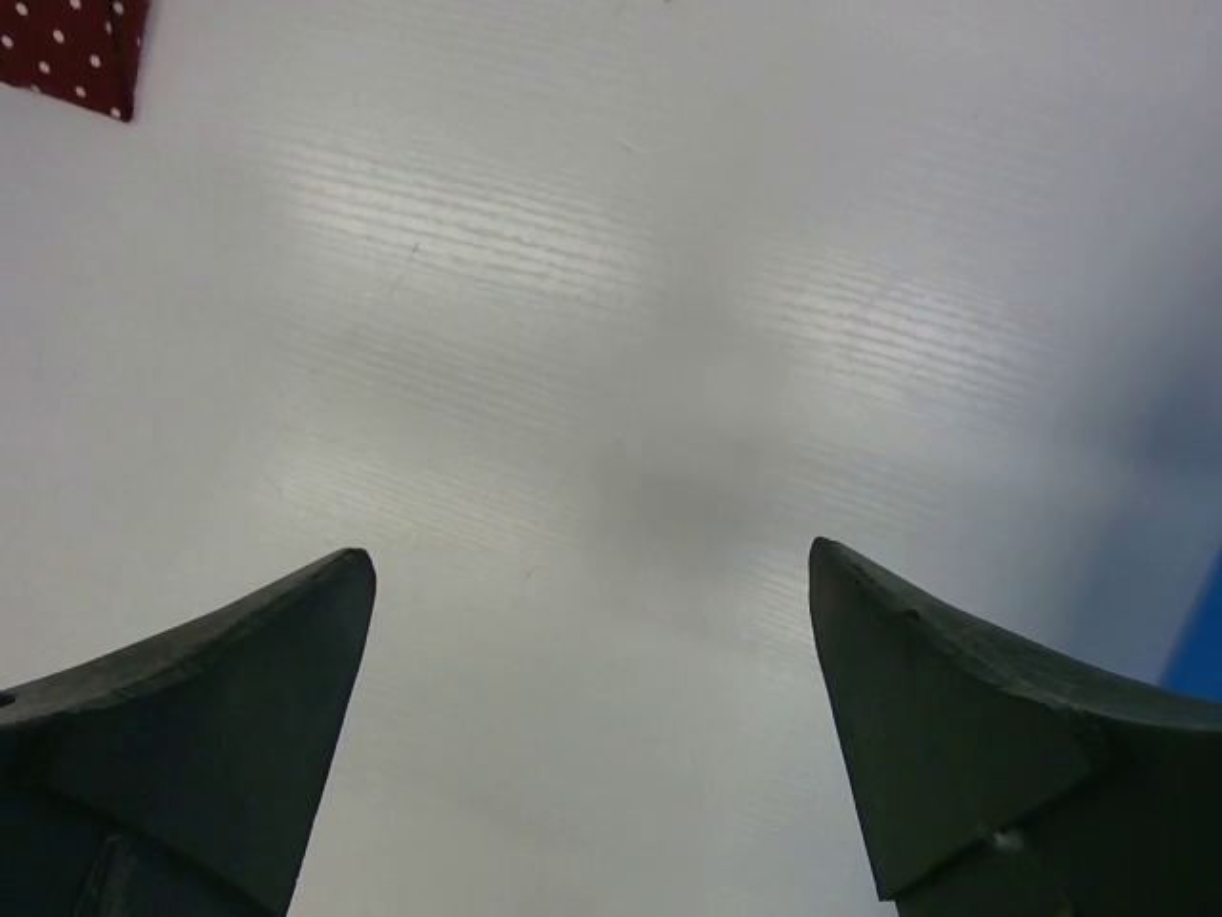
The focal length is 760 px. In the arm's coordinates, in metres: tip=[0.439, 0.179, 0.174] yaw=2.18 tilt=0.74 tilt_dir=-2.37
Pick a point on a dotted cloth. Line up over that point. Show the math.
Dotted cloth: at (65, 48)
Going straight down, the gripper lands at: (671, 461)
Error right in the picture ≈ -0.233 m
Error up in the picture ≈ 0.161 m
Picture right, in the arm's axes = (cos(yaw), sin(yaw)) = (cos(2.18), sin(2.18)) = (-0.572, 0.820)
Picture up, in the arm's axes = (-sin(yaw), cos(yaw)) = (-0.820, -0.572)
Move = error right × picture right + error up × picture up = -0.233 × (-0.572, 0.820) + 0.161 × (-0.820, -0.572) = (0.001, -0.283) m
New position = tip + move = (0.439, 0.179) + (0.001, -0.283) = (0.440, -0.104) m
Length of the move = √(0.001² + (-0.283)²) = 0.283 m
Lined up already (within 0.02 m)? 0.283 ≥ 0.02, so no
